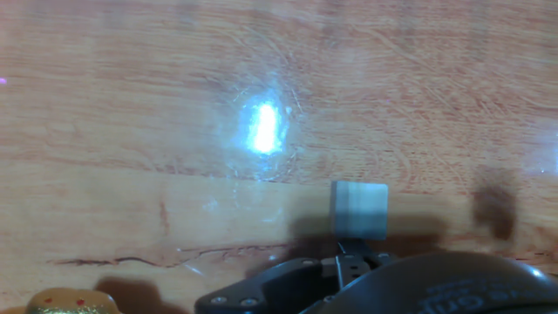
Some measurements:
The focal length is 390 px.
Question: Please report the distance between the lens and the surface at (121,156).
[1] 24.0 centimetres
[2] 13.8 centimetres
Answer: 1

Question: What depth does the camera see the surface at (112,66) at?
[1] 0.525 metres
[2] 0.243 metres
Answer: 2

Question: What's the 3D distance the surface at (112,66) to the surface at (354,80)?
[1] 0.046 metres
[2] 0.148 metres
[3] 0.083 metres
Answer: 2

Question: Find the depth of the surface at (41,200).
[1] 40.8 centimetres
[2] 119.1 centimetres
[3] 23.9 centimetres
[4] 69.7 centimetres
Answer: 3

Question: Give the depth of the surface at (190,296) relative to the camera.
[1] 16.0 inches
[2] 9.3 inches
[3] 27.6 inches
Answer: 2

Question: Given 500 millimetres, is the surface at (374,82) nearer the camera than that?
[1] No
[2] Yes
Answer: 2

